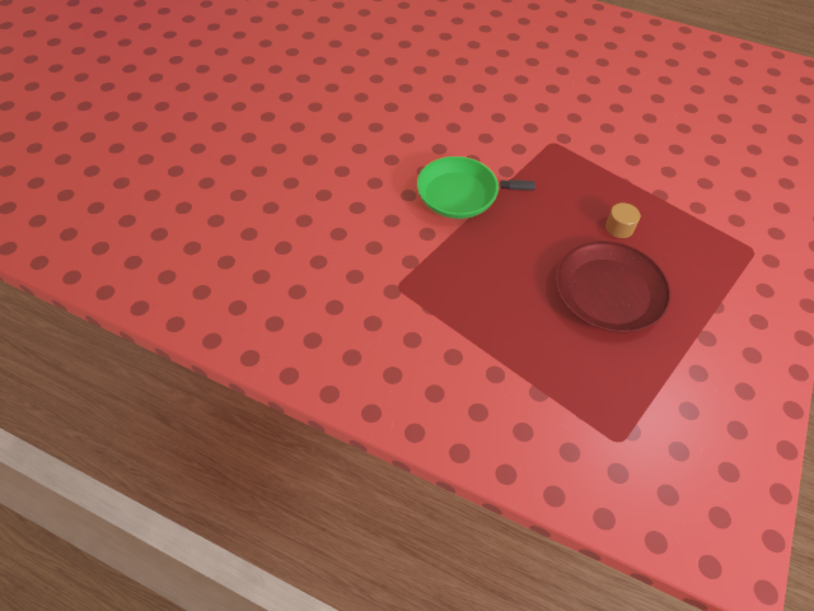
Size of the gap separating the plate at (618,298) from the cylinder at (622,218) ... 24 mm
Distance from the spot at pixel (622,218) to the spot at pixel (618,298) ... 119 mm
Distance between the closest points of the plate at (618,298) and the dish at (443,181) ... 126 mm
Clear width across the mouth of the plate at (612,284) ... 141 mm
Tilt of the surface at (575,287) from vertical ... 87 degrees
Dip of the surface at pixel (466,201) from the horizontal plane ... 0 degrees
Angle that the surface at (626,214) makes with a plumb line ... 90 degrees
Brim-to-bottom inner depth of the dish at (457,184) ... 20 mm
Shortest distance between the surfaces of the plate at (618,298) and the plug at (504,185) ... 123 mm
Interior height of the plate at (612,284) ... 14 mm
